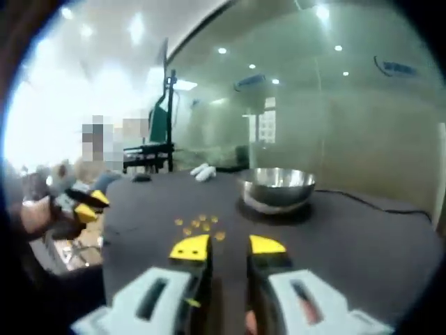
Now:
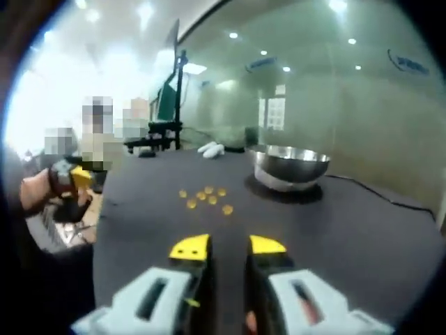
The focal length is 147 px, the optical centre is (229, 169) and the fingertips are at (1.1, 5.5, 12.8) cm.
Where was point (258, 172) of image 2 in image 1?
[248, 199]
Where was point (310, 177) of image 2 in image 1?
[296, 200]
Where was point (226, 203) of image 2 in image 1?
[219, 230]
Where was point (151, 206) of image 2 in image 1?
[151, 235]
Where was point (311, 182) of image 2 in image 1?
[298, 204]
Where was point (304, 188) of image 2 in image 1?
[292, 209]
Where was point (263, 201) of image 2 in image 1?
[254, 224]
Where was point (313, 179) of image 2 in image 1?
[300, 202]
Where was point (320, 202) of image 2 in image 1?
[310, 220]
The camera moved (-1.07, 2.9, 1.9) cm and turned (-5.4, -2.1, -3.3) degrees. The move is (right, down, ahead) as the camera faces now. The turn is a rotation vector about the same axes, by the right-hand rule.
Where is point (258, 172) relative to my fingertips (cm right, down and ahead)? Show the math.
In image 1: (248, 199)
Lens distortion: small
With the camera's turn undone = (248, 199) rotated by (5.4, 2.1, 3.3) degrees = (252, 186)
Disparity in y = 186 - 172 = 14 px
Pixels from centre = 186 - 169 = 17 px
Depth = (focal length * move down - pixels from centre * move ahead) / disparity = (147 * 2.9 - 17 * 1.9) / 14 = (426.3 - 32.3) / 14 = 394 / 14 = 28.1 cm
Right of the camera ~ 5.7 cm
Down from the camera ~ 0.6 cm
Offset = (right, down, depth) - fingertips = (5.7, 0.6, 28.1) - (1.1, 5.5, 12.8) = (4.6, -4.9, 15.3) cm
If I closed now, would that point be between the fingertips? no
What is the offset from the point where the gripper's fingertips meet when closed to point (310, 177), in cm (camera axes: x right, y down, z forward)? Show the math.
In image 1: (296, 200)
Lens distortion: too large to triangulate
Depth ~ 23.9 cm
Right of the camera ~ 14.8 cm
Down from the camera ~ 1.5 cm
Offset = (right, down, depth) - fingertips = (14.8, 1.5, 23.9) - (1.1, 5.5, 12.8) = (13.7, -4.0, 11.1) cm
If I closed now, would that point be between the fingertips? no
